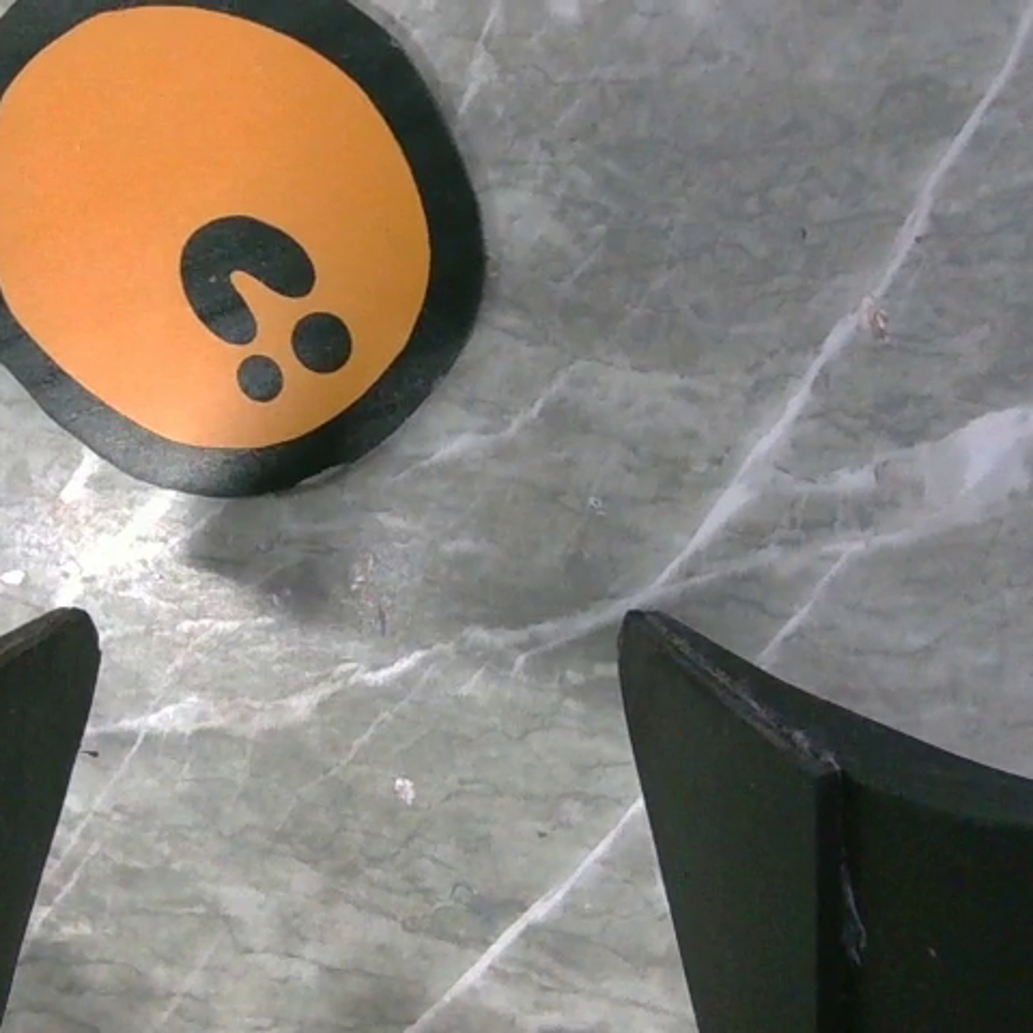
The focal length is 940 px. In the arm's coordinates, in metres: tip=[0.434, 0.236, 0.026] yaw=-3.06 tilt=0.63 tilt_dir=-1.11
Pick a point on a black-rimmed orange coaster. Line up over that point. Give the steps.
Black-rimmed orange coaster: pixel (211, 220)
Spot straight below the gripper: (379, 598)
Gap right in the picture ≈ -0.025 m
Gap up in the picture ≈ 0.063 m
Picture right, in the arm's axes = (cos(yaw), sin(yaw)) = (cos(-3.06), sin(-3.06)) = (-0.997, -0.082)
Picture up, in the arm's axes = (-sin(yaw), cos(yaw)) = (0.082, -0.997)
Move = gap right · picture right + gap up · picture up = -0.025 · (-0.997, -0.082) + 0.063 · (0.082, -0.997) = (0.030, -0.061) m
Target = tip + move = (0.434, 0.236) + (0.030, -0.061) = (0.464, 0.175) m
Length of the move = √(0.030² + (-0.061)²) = 0.068 m
Already lined up (within 0.02 m)? 0.068 ≥ 0.02, so no
